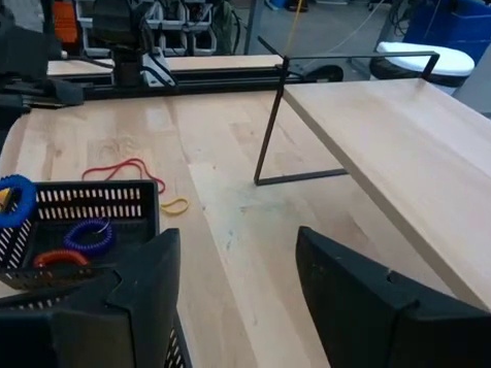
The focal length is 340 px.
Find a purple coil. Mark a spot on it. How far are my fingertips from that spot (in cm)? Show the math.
Where the fingertips would meet: pixel (237, 240), depth: about 10.9 cm
Purple coil: pixel (96, 225), depth: about 37.8 cm
Ahead = object depth - fingertip depth = 37.8 - 10.9 = 26.9 cm
Right of the fingertips: about -13.3 cm
Down from the fingertips: about 2.8 cm
Distance = sqrt(ahead^2 + right^2 + down^2) = sqrt(26.9^2 + (-13.3)^2 + 2.8^2) = 30.1 cm
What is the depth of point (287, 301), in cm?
33.7
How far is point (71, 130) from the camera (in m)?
0.534
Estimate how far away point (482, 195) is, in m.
0.254
